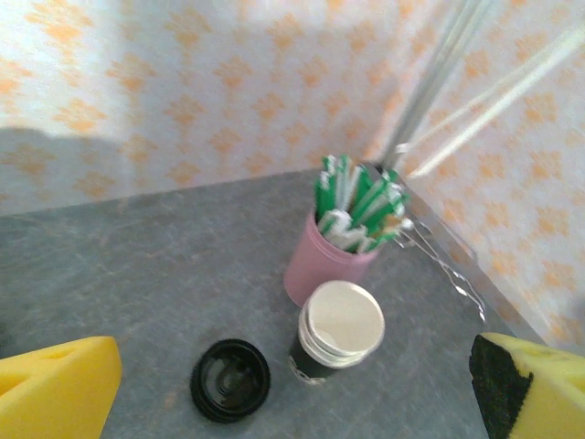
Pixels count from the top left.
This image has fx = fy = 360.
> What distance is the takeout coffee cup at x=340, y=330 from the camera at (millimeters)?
387
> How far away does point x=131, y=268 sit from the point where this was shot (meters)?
0.530
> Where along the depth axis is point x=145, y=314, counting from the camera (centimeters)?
49.1
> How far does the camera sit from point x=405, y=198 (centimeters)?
43.8
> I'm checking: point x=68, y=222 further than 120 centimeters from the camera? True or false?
false
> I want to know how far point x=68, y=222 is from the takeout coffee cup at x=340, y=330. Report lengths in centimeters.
44.7
